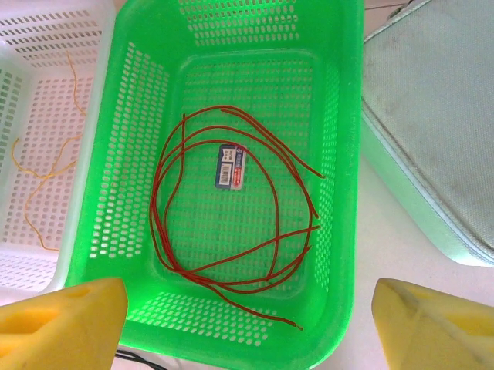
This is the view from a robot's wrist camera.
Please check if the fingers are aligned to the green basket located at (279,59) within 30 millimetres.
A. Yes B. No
B.

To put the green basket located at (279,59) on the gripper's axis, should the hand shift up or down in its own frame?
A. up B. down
A.

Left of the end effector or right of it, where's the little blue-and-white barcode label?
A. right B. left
B.

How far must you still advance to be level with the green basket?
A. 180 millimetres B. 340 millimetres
B.

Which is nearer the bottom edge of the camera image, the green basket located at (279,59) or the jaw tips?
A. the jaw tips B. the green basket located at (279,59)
A.

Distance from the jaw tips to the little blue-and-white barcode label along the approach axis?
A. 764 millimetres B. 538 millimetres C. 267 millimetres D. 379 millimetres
C.

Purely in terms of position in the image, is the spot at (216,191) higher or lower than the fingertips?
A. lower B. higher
B.

